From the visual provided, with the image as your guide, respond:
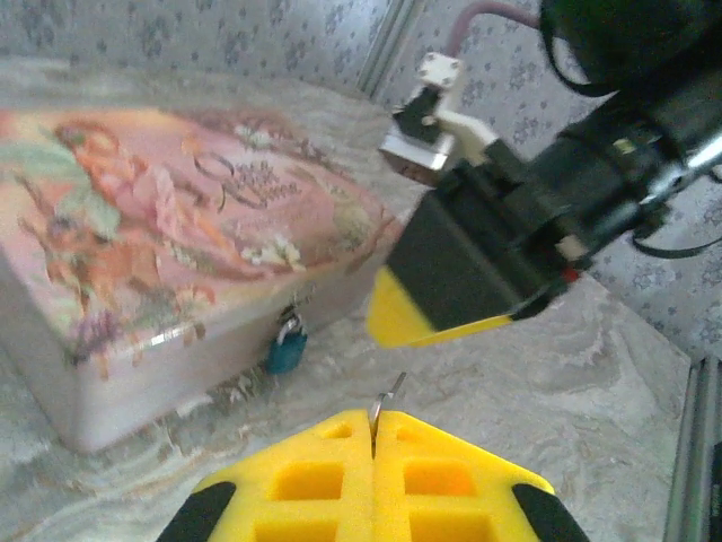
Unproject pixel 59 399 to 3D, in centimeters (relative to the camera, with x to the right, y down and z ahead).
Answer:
(-13.5, 5.8, 19.7)

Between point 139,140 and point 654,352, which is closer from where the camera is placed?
point 139,140

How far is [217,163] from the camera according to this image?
297 millimetres

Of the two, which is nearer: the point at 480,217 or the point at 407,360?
the point at 480,217

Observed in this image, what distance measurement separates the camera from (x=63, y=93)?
425mm

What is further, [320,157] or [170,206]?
[320,157]

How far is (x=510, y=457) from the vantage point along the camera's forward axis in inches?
13.29

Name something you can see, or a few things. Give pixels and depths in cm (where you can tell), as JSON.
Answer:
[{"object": "padlock", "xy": [288, 342], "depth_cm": 27.6}, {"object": "key", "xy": [377, 411]}, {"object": "pink box", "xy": [170, 250], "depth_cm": 22.5}]

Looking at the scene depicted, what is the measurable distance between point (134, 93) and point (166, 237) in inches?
13.36

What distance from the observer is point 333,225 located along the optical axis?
0.304 meters

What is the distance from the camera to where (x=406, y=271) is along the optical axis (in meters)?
0.172

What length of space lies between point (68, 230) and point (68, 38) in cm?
38.2

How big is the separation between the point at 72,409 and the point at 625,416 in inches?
18.66

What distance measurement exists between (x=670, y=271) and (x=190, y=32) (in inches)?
28.55

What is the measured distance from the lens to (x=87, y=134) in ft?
0.855

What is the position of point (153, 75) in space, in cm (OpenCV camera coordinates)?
(-24.6, -23.5, 52.7)

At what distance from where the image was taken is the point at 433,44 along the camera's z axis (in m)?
0.773

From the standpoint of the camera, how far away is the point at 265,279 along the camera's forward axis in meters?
0.239
